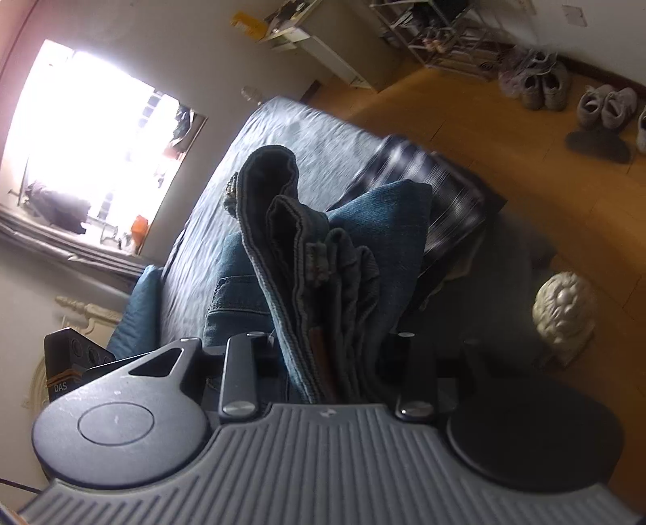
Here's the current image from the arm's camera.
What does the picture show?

A gripper holds a bunched piece of blue denim clothing beside a bed in a room.

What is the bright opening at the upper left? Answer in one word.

Window

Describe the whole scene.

A dark gripper in the foreground holds folded blue denim in a tilted view of a bedroom. Behind it are a bed with a light bluish-grey cover, a dark plaid garment and a bright window on the left. Shoes and a rack stand on the wooden floor at the upper right, and a pale carved ornament is at the right.

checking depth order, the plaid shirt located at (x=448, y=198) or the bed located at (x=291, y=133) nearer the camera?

The plaid shirt

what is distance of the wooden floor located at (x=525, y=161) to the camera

0.91 meters

